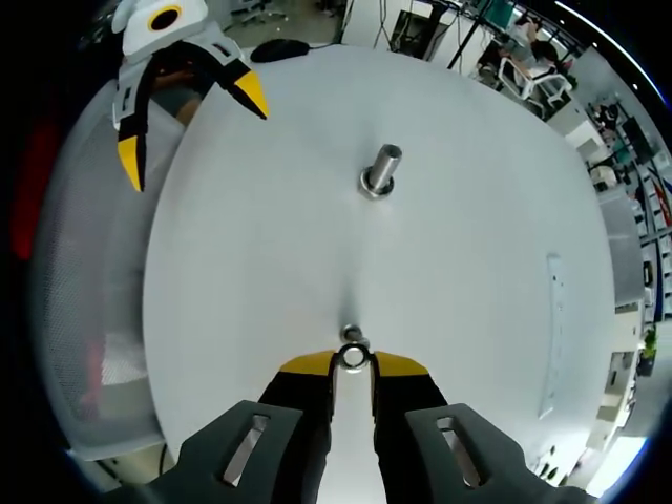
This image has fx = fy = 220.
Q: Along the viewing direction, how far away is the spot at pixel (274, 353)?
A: 18.6 cm
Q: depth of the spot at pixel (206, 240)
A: 20.0 cm
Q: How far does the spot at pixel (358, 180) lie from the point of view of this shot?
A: 23.5 cm
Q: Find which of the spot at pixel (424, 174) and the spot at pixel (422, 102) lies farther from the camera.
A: the spot at pixel (422, 102)
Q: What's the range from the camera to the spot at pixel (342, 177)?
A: 23.3 cm
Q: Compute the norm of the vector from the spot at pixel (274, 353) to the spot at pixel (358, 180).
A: 19.7 cm
